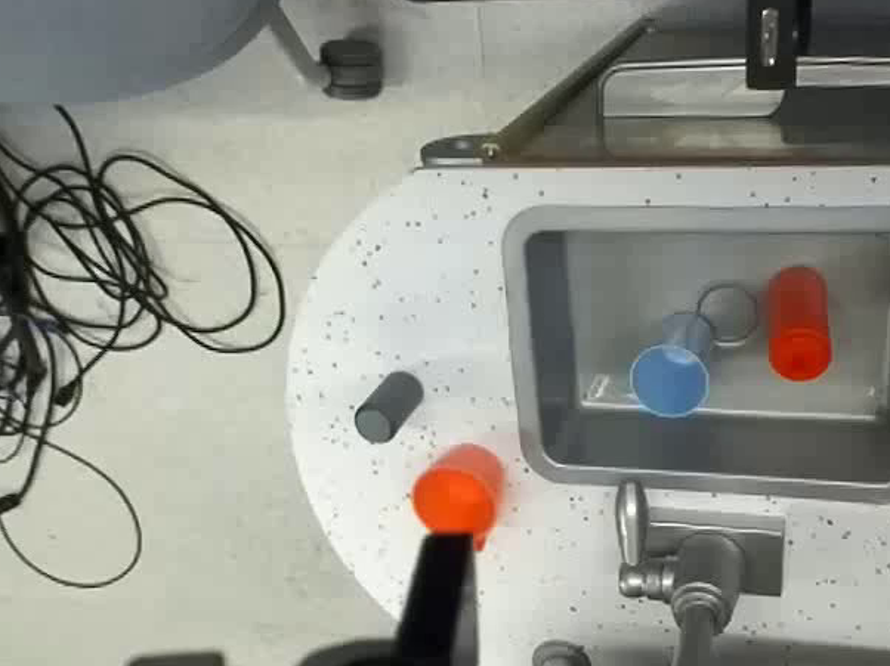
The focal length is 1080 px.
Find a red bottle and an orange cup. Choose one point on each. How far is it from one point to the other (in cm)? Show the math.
Red bottle: at (799, 324), depth ≈ 58.9 cm
Orange cup: at (457, 488), depth ≈ 69.0 cm
Difference in the image plane ≈ 21.9 cm
Depth difference = 69.0 - 58.9 = 10.1 cm
Straight-line distance = sqrt(difference in the image plane^2 + depth difference^2) = sqrt(21.9^2 + 10.1^2) = 24.1 cm
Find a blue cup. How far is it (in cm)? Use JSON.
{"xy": [670, 374], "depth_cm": 62.3}
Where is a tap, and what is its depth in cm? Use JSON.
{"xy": [694, 623], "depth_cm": 62.9}
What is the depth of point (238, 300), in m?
1.338
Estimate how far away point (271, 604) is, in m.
1.567
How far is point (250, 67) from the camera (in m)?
1.189
